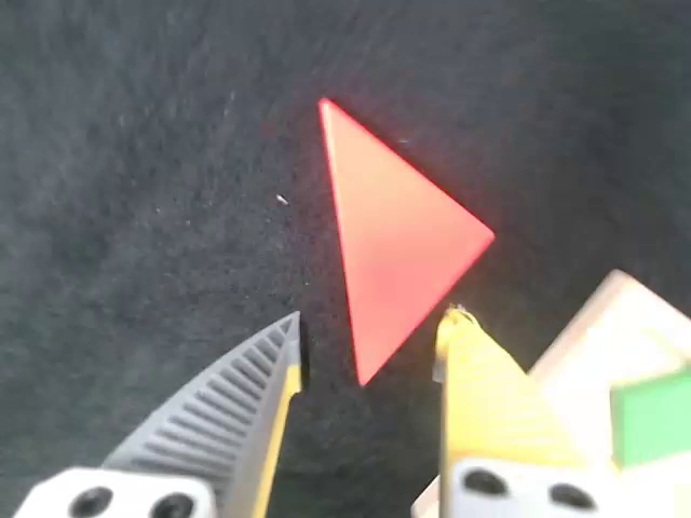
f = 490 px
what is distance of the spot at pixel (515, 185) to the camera It's 16.2 centimeters away.
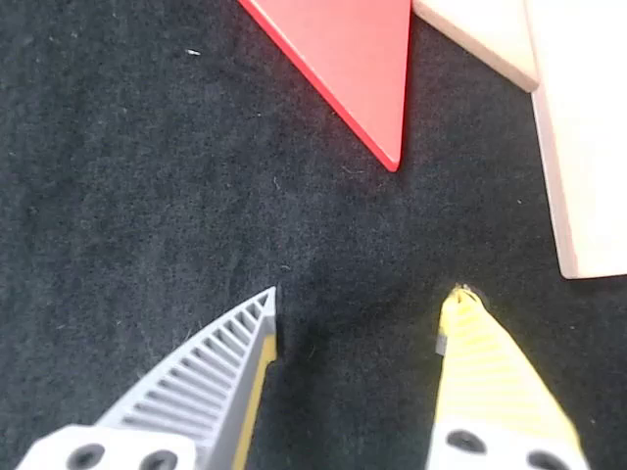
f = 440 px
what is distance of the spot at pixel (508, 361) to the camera It's 9.5 centimeters away.
